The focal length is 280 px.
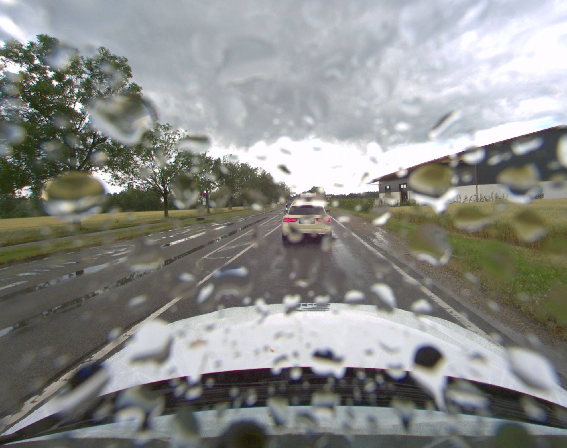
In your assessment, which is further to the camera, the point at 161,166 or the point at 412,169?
the point at 412,169

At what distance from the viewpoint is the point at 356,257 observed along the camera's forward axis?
23.2ft

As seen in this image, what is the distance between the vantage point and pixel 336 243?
30.6 feet

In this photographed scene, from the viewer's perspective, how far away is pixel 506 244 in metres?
9.19

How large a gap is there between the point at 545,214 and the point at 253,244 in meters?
11.4

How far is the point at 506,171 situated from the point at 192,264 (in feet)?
147

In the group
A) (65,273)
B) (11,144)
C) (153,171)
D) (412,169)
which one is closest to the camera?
(65,273)

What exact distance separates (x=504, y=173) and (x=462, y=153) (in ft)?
21.4

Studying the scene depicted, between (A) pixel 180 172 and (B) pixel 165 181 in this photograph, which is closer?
(A) pixel 180 172

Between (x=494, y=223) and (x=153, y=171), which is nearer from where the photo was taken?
(x=494, y=223)

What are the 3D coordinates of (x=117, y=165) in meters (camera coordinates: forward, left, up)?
(20.81, 11.90, 4.22)

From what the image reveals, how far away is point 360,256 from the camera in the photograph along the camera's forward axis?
716 cm

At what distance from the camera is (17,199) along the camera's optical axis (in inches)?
773

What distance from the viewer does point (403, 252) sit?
7.70 m

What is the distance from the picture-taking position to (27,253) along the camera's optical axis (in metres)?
11.4

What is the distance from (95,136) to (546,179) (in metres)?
52.9

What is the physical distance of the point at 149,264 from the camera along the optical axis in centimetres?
773

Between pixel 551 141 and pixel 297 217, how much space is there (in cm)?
4606

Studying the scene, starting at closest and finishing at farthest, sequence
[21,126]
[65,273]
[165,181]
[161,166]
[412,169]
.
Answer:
[65,273] < [21,126] < [161,166] < [165,181] < [412,169]

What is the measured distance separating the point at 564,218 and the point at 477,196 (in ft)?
114

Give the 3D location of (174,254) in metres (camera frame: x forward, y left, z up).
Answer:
(9.05, 3.35, -0.91)

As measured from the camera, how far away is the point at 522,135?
3431cm

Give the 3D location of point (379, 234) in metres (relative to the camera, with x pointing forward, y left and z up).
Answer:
(12.36, -4.36, -0.43)
